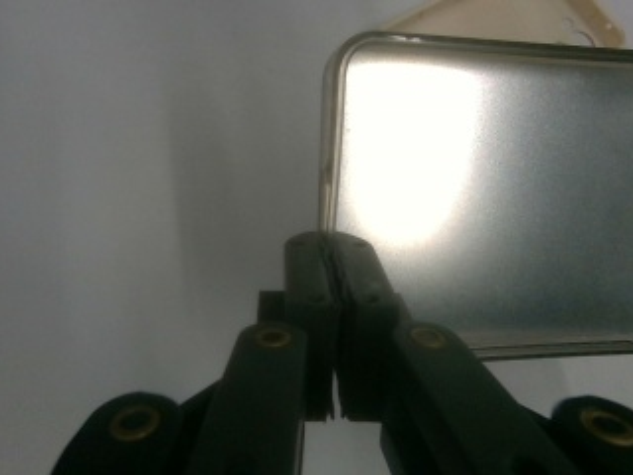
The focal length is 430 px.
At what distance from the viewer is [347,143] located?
0.096m

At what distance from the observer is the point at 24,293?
0.150m

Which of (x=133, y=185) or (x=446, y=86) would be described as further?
(x=133, y=185)

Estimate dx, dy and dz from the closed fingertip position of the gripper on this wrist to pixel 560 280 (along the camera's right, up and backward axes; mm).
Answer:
(61, -4, 0)

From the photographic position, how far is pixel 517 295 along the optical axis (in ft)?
0.371

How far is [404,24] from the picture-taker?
0.243 metres

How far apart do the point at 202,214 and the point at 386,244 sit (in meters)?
0.099

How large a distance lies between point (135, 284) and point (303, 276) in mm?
105

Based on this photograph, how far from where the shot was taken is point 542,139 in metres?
0.101

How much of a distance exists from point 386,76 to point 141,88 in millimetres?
136

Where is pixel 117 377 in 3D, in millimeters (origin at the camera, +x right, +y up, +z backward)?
(-73, -52, -153)

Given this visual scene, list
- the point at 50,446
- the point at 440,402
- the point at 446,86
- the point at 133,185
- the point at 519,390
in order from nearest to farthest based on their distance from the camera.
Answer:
the point at 440,402 → the point at 446,86 → the point at 50,446 → the point at 133,185 → the point at 519,390

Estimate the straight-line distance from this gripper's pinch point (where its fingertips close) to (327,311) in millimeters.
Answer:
38

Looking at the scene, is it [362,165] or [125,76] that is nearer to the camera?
[362,165]

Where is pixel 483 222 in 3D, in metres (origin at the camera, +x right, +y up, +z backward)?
(0.040, 0.004, -0.105)

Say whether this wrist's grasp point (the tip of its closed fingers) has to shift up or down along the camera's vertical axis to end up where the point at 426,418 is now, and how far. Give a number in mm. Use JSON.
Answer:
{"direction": "down", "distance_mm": 18}

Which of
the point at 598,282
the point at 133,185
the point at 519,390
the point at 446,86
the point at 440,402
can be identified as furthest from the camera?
the point at 519,390

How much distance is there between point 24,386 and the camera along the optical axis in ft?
0.469

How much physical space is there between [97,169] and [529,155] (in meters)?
0.155

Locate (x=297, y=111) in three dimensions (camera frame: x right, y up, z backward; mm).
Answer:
(-9, 61, -208)

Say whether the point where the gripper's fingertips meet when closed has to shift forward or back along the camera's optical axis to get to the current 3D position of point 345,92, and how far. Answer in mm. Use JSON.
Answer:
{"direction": "back", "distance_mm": 21}

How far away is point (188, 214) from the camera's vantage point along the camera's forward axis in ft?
0.583

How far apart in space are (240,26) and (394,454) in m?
0.204

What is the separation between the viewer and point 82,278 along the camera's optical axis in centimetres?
15.8

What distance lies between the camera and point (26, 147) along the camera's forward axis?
0.163 meters

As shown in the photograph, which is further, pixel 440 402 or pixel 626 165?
pixel 626 165
